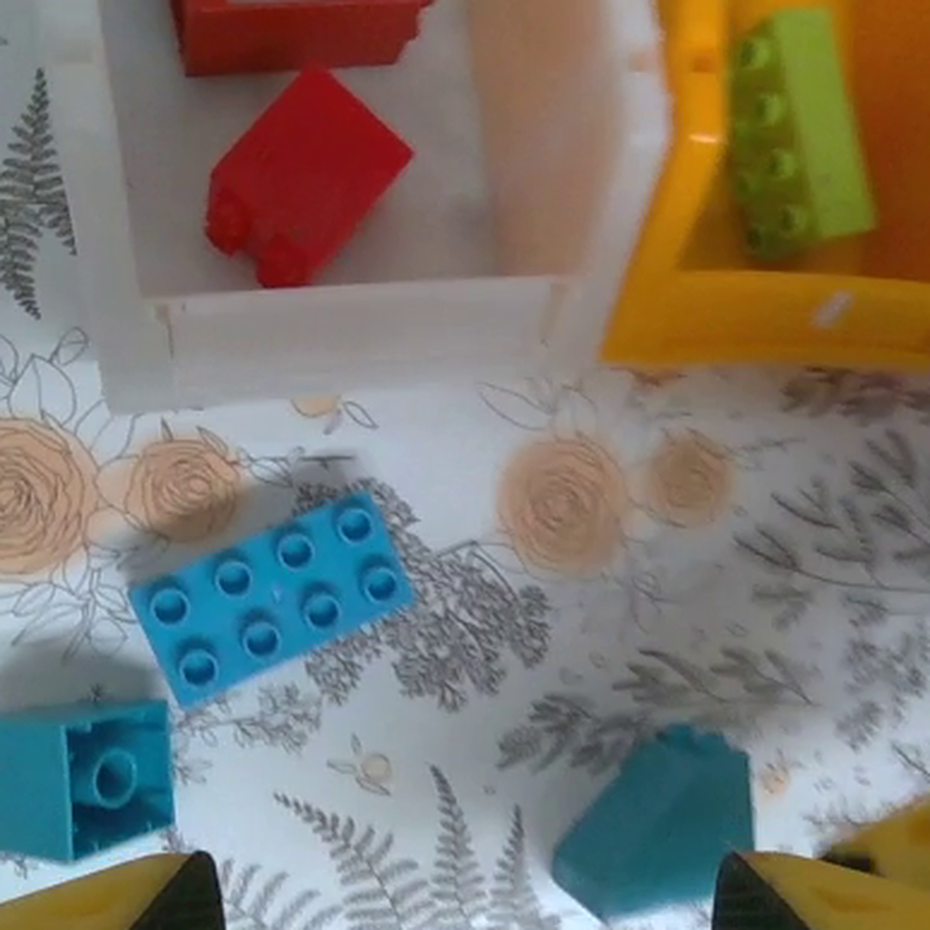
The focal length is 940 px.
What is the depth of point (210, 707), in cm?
24.3
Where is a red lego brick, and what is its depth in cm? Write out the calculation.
Location: (294, 191)
Edges: (235, 253), (367, 110)
Span in pixels = √((367 - 235)² + (253 - 110)²) = 195 px
Physical span ≈ 4.7 cm
Depth = focal length · physical span / span in pixels = 940 · 4.7 / 195 = 22.7 cm
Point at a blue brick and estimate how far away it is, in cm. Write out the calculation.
Location: (263, 601)
Edges: (154, 650), (392, 547)
Span in pixels = √((392 - 154)² + (650 - 547)²) = 259 px
Physical span ≈ 6.3 cm
Depth = focal length · physical span / span in pixels = 940 · 6.3 / 259 = 22.9 cm
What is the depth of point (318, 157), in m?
0.218
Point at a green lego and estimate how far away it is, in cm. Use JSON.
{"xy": [796, 155], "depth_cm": 26.2}
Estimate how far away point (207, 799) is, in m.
0.242
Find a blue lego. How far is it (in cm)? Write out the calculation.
Location: (647, 847)
Edges: (593, 915), (733, 750)
Span in pixels = √((733 - 593)² + (915 - 750)²) = 216 px
Physical span ≈ 5.8 cm
Depth = focal length · physical span / span in pixels = 940 · 5.8 / 216 = 25.2 cm
